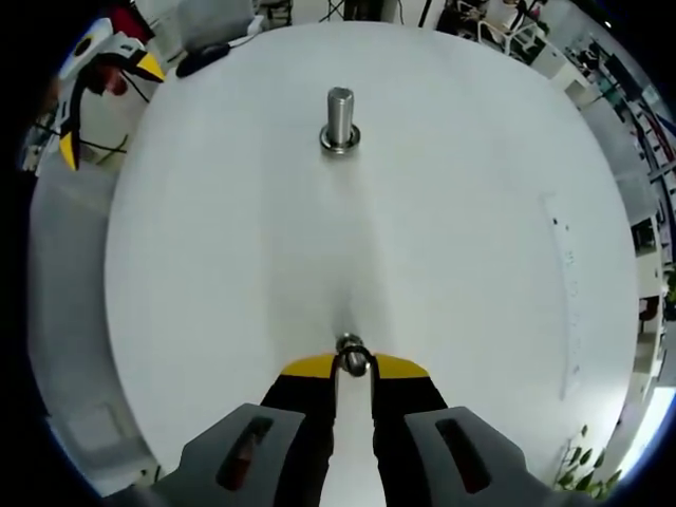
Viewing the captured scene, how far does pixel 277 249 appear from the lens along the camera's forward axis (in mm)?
171

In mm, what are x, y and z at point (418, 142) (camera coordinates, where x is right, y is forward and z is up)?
(73, 197, 118)

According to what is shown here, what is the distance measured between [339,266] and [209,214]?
0.419 ft

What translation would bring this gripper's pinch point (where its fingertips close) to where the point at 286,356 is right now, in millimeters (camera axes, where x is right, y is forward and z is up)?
(-50, 31, -13)

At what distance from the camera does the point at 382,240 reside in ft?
0.579

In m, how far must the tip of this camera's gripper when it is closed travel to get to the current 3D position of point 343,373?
0.040

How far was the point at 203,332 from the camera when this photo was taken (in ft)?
0.512

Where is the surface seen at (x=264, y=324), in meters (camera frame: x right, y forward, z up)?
(-0.063, 0.161, -0.051)

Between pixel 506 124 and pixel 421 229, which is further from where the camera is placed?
pixel 506 124

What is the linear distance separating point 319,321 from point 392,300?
0.190ft

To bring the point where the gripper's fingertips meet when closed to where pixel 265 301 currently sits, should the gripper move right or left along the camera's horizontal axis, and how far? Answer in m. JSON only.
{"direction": "left", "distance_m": 0.067}

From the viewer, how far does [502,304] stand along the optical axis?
0.171 m

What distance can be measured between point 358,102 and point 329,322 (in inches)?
8.84

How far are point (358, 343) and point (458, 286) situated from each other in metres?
0.096

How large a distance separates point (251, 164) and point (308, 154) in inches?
2.17

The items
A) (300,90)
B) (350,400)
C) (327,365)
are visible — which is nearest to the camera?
(327,365)

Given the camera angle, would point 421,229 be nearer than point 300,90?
Yes

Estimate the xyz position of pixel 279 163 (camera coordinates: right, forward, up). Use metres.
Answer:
(-0.061, 0.186, 0.087)

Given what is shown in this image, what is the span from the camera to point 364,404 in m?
0.152

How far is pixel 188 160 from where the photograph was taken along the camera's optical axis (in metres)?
0.184

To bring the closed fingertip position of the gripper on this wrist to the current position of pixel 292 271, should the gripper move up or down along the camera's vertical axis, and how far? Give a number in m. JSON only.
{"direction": "up", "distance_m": 0.052}

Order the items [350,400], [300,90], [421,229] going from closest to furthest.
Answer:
[350,400], [421,229], [300,90]

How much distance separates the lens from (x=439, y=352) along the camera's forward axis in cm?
16.2

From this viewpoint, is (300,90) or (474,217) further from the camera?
(300,90)

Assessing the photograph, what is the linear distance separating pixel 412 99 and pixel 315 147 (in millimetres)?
138

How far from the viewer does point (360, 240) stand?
176mm

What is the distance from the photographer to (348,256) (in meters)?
0.173
